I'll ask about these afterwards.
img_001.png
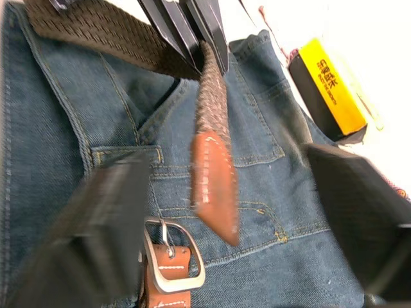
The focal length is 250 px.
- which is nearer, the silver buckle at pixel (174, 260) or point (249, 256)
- the silver buckle at pixel (174, 260)
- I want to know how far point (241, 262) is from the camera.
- about 18.5 centimeters
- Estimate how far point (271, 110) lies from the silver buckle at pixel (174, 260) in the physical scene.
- about 26.5 centimeters
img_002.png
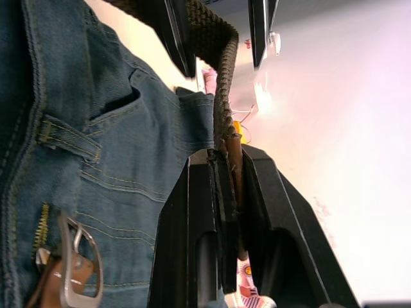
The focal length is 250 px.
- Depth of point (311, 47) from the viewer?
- about 80.0 centimeters
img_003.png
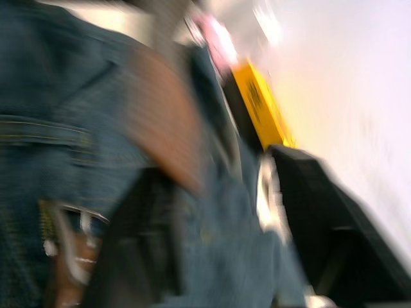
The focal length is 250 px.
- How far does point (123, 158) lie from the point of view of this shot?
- about 18.7 centimeters
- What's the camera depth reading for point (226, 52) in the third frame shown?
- about 54.8 centimeters
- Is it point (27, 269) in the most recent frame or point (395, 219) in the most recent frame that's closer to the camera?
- point (27, 269) in the most recent frame
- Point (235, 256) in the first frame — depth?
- about 18.3 centimeters
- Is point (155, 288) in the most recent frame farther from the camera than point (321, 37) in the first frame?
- no
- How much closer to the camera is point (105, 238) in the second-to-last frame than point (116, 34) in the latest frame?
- 9.4 centimeters
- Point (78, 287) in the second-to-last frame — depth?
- about 12.4 centimeters
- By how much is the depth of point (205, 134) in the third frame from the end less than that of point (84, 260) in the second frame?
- 4.9 centimeters
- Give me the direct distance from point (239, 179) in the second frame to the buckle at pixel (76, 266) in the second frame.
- about 10.6 centimeters
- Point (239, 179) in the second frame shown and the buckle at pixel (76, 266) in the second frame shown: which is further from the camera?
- the buckle at pixel (76, 266) in the second frame shown
